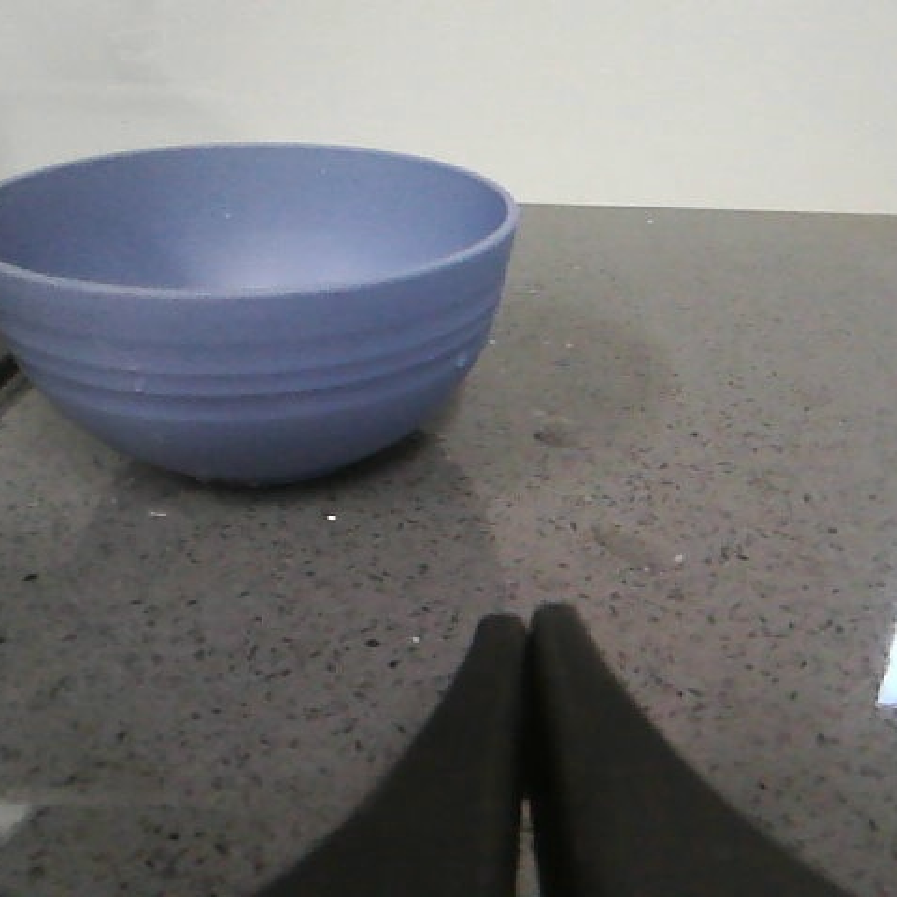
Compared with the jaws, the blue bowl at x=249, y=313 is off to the left.
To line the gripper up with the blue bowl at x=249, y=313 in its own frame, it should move 6.0 centimeters to the left and 2.5 centimeters up.
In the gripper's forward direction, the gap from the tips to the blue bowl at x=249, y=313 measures 9.6 centimeters.
